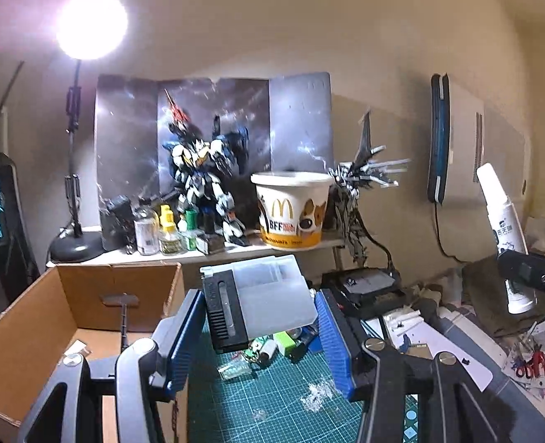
In the real scene, the open cardboard box at pixel [66, 317] and the shelf at pixel [195, 254] are separated by 31.2 cm, point to point.
From the viewpoint of this photo, the paper bucket at pixel [293, 209] is 48.3 cm away.
The shelf at pixel [195, 254] appears at a camera distance of 48.2 cm.
The segment joining the robot model at pixel [203, 184] and the green cutting mat at pixel [274, 421] has a length of 43.6 cm.
